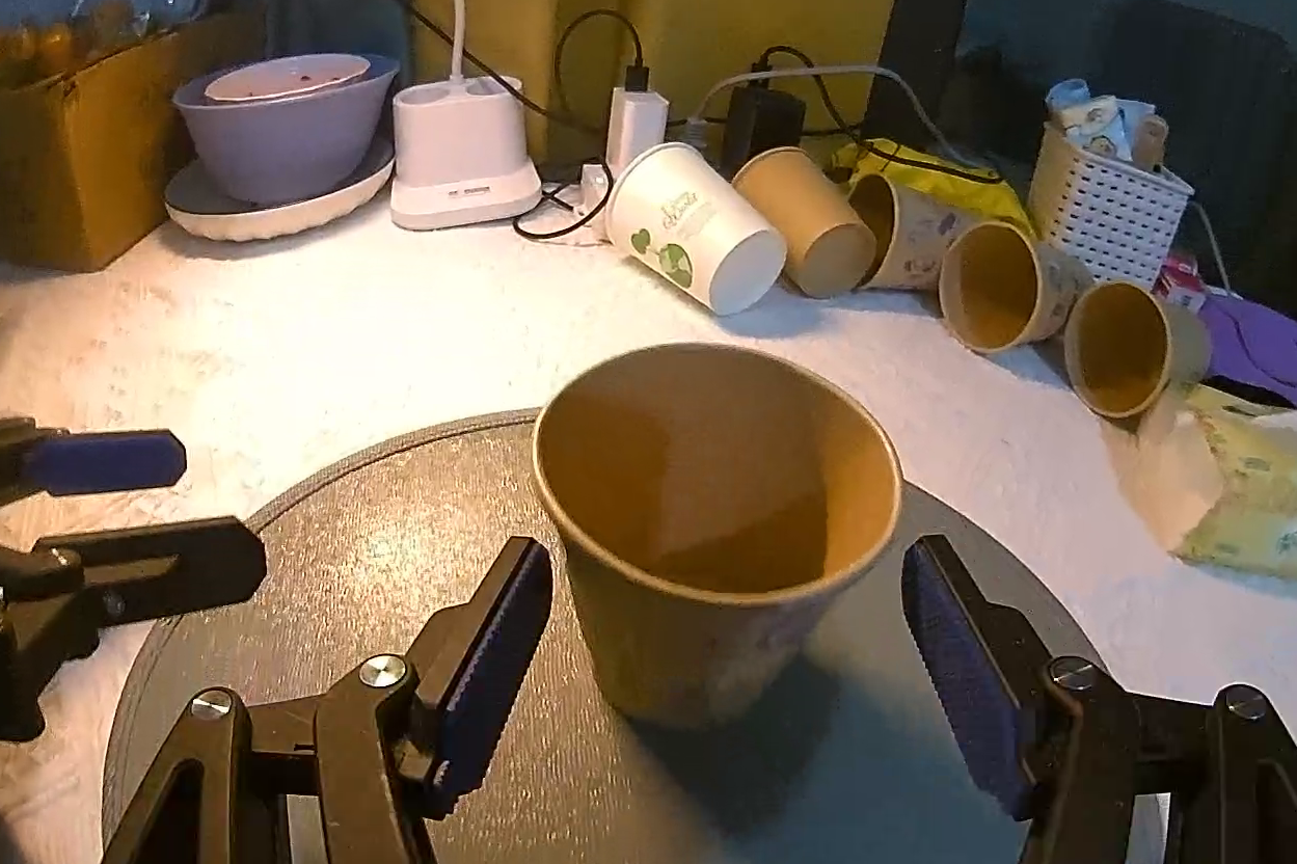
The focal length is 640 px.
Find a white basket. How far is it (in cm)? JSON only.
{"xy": [1100, 209], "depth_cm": 37.0}
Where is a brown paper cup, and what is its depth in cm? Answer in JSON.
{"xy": [829, 241], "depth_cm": 34.2}
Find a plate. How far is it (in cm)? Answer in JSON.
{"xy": [194, 204], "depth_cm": 30.5}
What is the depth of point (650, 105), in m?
0.367
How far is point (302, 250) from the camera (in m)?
0.320
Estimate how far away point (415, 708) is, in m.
0.070
